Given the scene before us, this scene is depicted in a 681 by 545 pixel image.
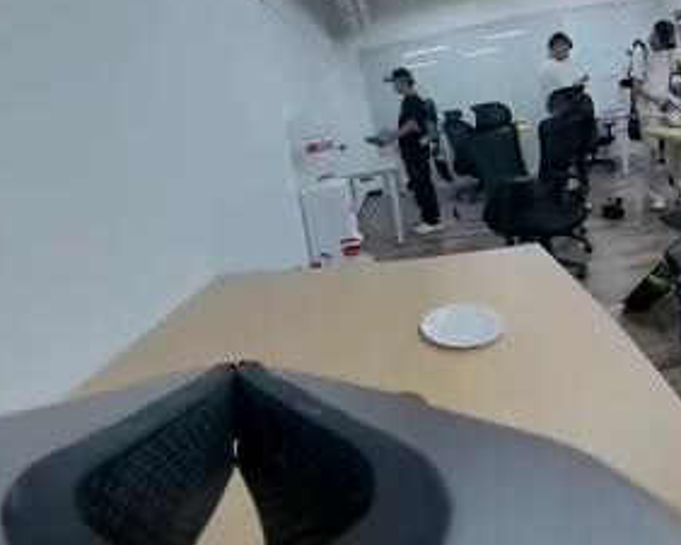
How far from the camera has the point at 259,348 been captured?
0.750 metres

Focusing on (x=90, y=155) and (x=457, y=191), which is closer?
(x=90, y=155)

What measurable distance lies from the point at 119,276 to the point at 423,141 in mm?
3027

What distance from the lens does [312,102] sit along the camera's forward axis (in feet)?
9.023

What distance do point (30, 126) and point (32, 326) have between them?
39.3cm

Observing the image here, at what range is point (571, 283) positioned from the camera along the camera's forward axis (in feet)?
2.573

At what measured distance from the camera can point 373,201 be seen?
5.178 m

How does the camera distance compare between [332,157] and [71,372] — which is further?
[332,157]

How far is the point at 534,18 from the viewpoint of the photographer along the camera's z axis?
4.183 metres

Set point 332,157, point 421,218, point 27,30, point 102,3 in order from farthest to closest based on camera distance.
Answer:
point 421,218 > point 332,157 > point 102,3 > point 27,30

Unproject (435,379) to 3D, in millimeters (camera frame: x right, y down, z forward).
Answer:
(152, 171, 603)

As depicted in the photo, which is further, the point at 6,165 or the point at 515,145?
the point at 515,145

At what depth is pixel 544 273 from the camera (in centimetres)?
85.3

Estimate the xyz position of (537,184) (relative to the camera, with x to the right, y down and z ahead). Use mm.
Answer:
(1356, -535, 2407)

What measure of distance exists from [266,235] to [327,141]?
76.9 cm

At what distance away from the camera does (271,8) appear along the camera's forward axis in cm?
196.9

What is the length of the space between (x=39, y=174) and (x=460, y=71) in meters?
5.206

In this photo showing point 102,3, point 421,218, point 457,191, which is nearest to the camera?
point 102,3

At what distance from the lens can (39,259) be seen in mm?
542

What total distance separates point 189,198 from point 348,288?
1.830 ft

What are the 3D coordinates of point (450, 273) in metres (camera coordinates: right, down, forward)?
(0.278, 0.008, 0.956)

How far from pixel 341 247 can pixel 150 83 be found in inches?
54.46

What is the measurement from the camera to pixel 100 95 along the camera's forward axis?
2.174 ft
